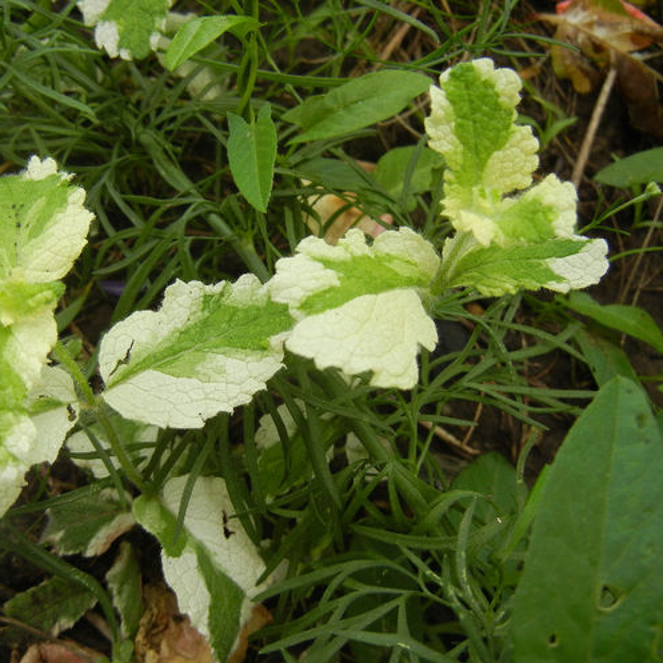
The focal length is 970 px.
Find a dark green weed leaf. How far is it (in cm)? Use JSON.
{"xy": [356, 104], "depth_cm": 23.1}
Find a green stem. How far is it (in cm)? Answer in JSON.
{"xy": [208, 216], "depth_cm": 26.3}
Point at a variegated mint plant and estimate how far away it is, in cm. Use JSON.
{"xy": [363, 275], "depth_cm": 19.2}
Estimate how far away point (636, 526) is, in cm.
18.1
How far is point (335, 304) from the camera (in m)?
0.186
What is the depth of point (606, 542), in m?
0.181
